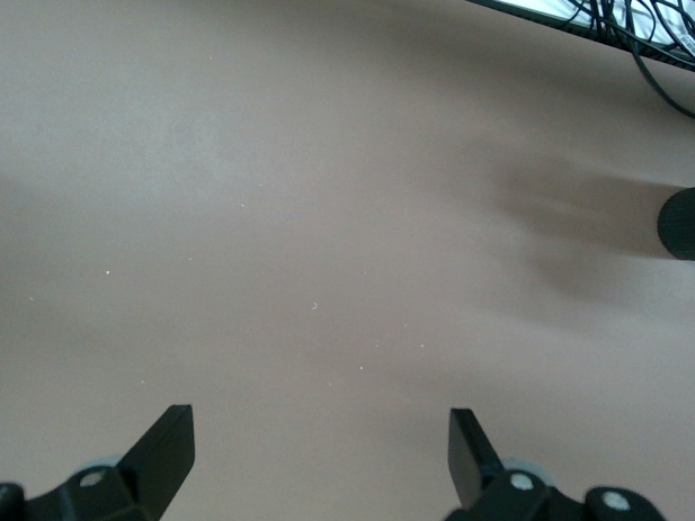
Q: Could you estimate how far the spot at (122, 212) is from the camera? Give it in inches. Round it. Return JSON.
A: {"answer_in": 22}
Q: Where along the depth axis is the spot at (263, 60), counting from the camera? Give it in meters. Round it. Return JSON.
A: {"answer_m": 0.55}
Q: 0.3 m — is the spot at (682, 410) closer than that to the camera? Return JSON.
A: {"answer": false}
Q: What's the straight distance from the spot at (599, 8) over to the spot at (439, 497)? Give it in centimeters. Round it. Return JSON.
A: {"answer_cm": 67}
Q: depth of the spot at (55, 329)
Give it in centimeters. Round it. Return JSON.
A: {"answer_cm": 56}
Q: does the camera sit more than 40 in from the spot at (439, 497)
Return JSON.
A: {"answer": false}
